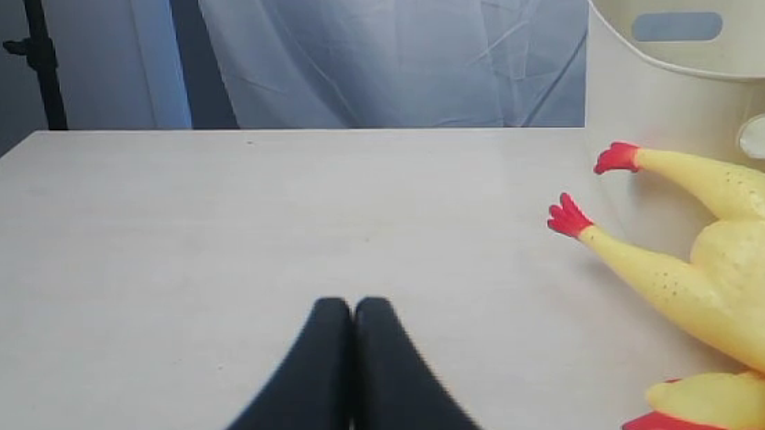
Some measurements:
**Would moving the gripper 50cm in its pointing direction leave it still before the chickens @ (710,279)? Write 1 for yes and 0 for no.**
0

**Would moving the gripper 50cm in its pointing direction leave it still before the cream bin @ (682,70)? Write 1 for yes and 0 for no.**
0

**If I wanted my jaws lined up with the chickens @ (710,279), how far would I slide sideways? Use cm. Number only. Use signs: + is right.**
17.7

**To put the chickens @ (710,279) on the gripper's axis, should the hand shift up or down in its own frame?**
down

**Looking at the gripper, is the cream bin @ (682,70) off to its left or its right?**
right

